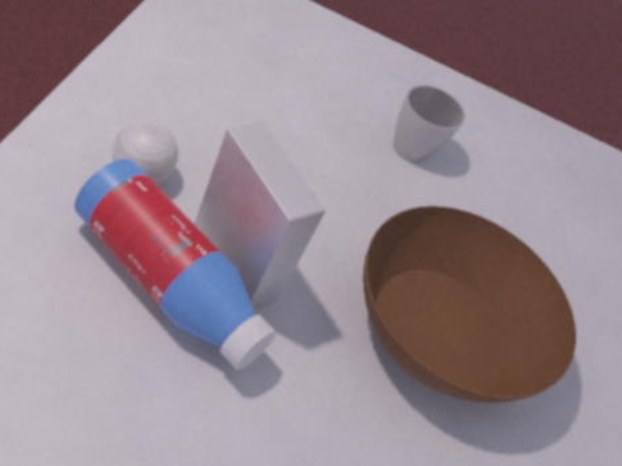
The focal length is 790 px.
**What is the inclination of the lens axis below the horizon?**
47 deg

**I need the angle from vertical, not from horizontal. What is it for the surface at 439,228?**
25 deg

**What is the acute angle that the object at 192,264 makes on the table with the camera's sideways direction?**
43 deg

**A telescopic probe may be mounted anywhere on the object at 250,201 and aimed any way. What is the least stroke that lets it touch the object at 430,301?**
4.2 cm

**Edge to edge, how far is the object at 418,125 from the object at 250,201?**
15.8 cm

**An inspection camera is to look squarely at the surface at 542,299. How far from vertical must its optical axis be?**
66 deg

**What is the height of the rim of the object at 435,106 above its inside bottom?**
4.4 cm

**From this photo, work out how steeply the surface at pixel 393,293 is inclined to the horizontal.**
0 deg

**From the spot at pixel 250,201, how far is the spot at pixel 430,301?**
15.8 cm

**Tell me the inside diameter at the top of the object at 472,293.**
13.6 cm

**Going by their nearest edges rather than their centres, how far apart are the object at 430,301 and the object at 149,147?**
13.3 cm

